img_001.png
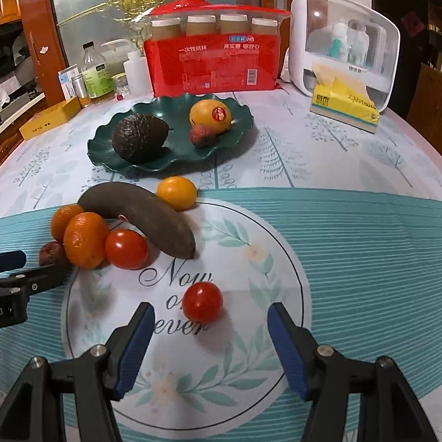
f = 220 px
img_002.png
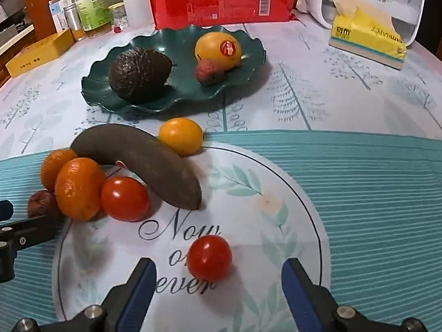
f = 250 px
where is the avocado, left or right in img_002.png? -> left
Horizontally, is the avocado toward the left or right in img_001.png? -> left
